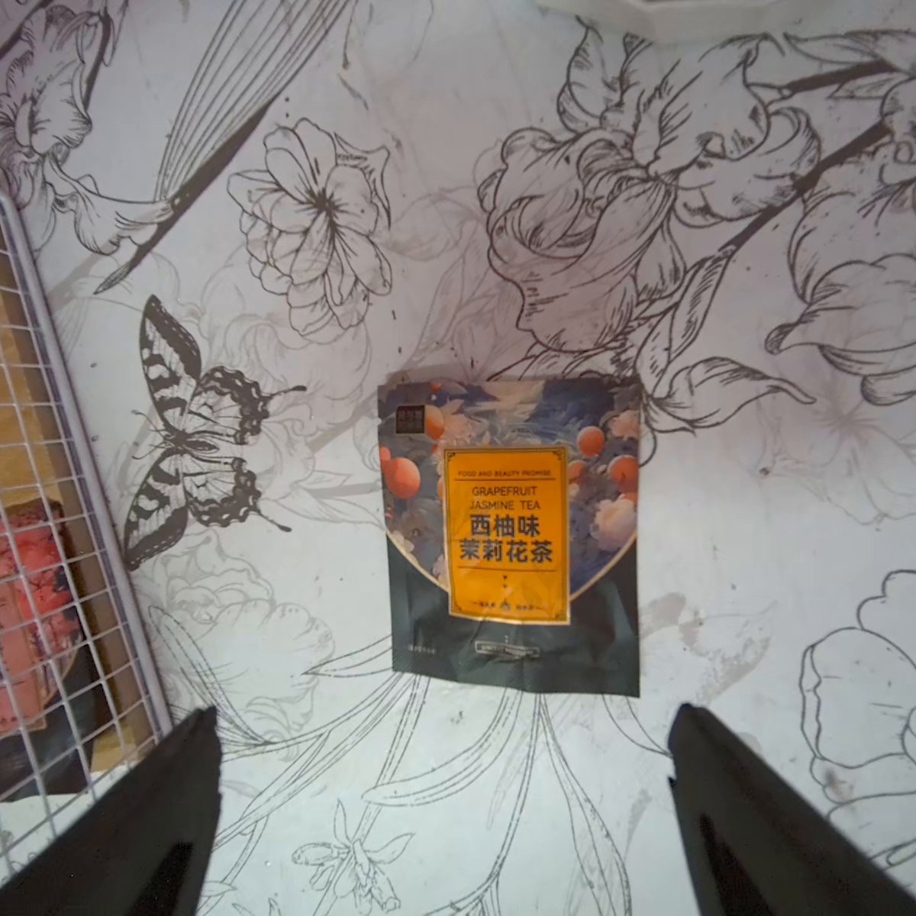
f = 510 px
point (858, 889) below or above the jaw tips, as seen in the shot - Below.
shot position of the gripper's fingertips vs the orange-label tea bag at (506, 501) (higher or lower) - Lower.
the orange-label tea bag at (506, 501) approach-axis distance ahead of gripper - 3 in.
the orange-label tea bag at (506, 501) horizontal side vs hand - Right.
